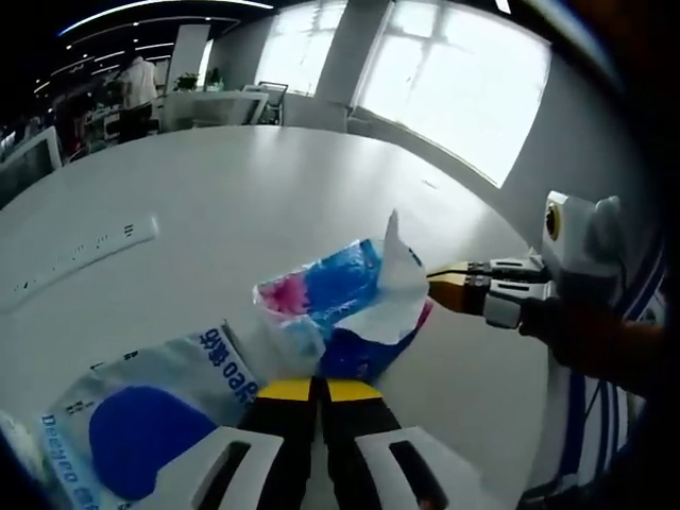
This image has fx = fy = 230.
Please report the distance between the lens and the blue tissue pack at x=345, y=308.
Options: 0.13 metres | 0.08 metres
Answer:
0.13 metres
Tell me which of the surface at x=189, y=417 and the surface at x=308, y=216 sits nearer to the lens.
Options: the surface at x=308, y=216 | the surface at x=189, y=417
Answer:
the surface at x=189, y=417
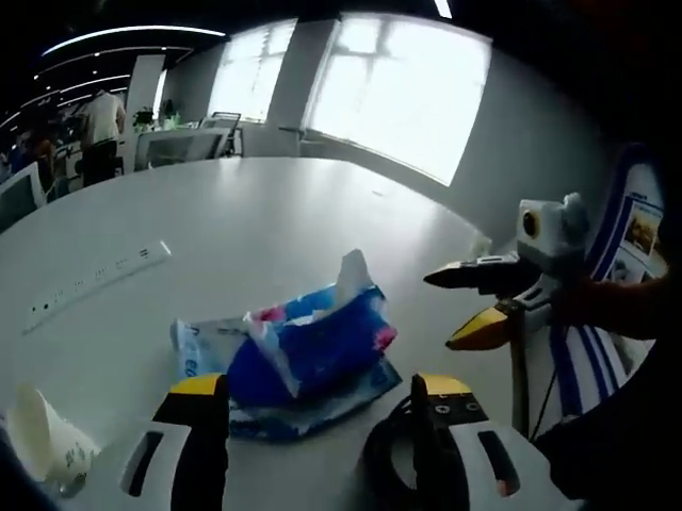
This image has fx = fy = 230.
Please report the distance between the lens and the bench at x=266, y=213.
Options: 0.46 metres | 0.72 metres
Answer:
0.46 metres
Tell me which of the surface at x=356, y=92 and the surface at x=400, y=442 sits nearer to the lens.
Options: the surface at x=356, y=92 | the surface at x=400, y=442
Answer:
the surface at x=400, y=442
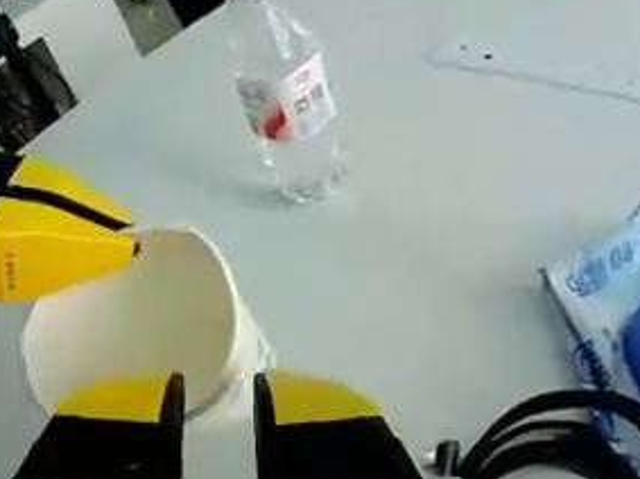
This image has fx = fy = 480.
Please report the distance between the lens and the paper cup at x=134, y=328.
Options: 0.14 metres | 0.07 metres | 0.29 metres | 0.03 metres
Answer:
0.14 metres
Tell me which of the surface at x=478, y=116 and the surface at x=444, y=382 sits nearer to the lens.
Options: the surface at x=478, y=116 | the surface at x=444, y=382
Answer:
the surface at x=444, y=382
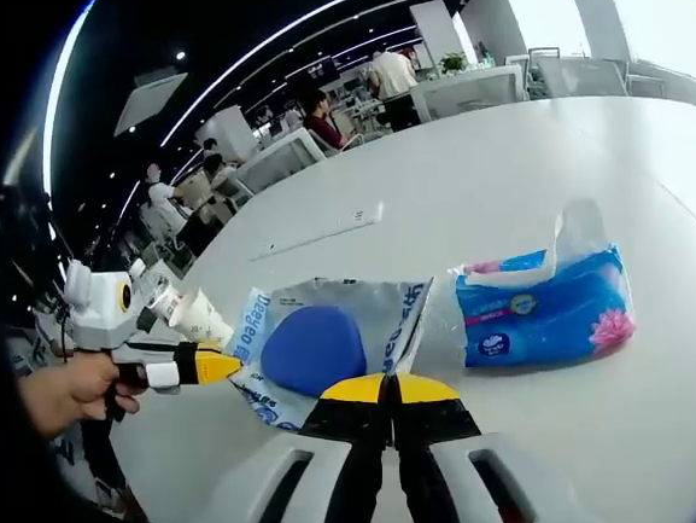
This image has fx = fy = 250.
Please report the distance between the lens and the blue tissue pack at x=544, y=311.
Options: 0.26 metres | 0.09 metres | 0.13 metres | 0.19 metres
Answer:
0.13 metres
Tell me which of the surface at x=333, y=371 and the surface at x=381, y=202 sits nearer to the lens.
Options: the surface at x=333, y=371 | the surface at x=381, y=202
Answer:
the surface at x=333, y=371
